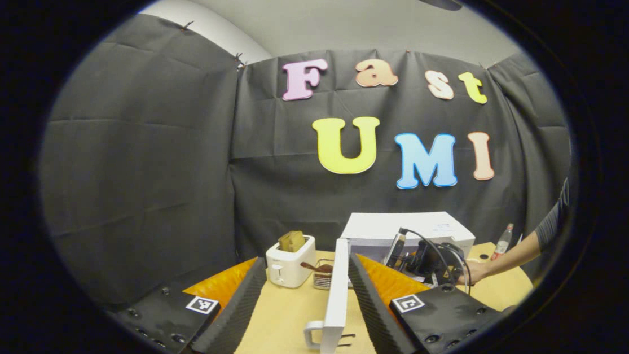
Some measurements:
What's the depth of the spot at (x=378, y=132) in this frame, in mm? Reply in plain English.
The estimated depth of the spot at (x=378, y=132) from the camera is 921 mm.
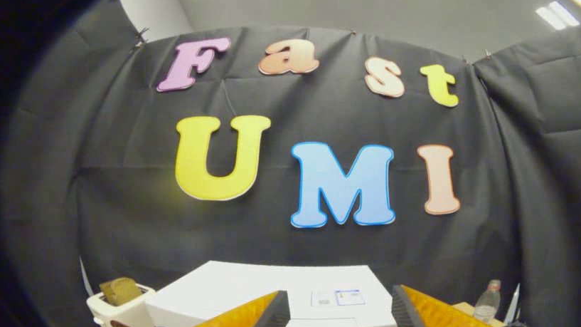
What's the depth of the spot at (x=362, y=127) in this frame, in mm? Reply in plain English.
The estimated depth of the spot at (x=362, y=127) from the camera is 849 mm.
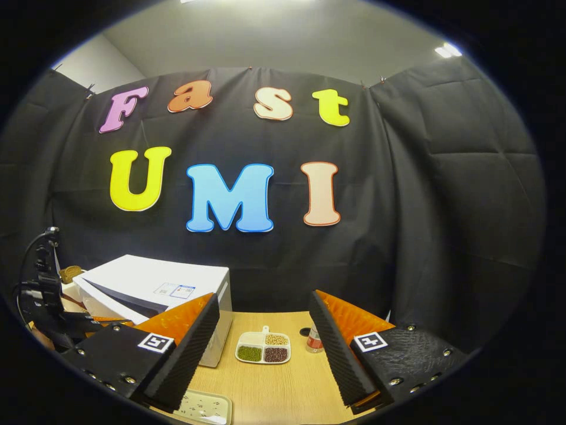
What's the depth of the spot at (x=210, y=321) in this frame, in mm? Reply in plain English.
The estimated depth of the spot at (x=210, y=321) from the camera is 106 mm.
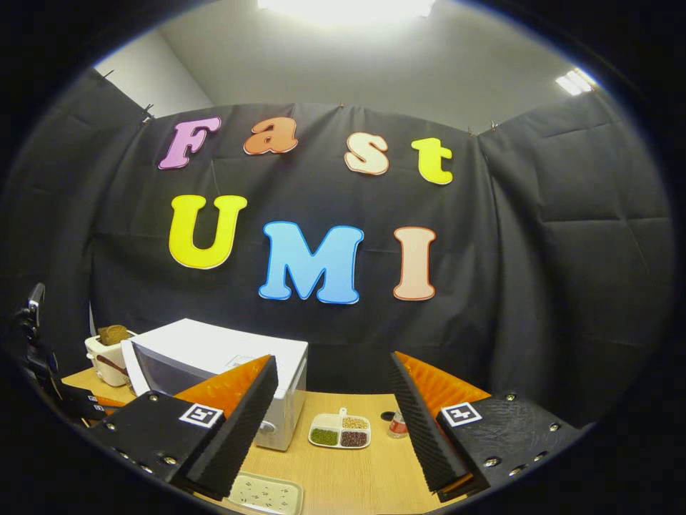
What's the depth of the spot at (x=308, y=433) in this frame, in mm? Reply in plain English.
The estimated depth of the spot at (x=308, y=433) from the camera is 408 mm.
